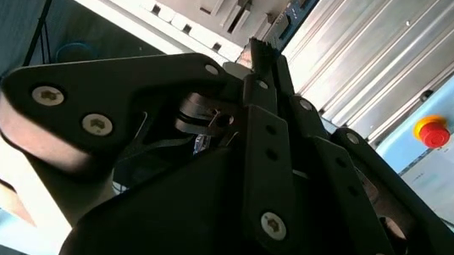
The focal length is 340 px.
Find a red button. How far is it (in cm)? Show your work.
Location: (435, 135)
Edge pixels: (426, 124), (442, 146)
Size in the image = sqrt((442 - 426)^2 + (146 - 124)^2) = 27 px
Physical size ≈ 3.0 cm
Distance = focal length * physical size / size in the image = 340 * 3.0 / 27 = 37.8 cm
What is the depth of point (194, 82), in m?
0.11
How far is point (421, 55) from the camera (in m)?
0.38
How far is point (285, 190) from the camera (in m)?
0.08
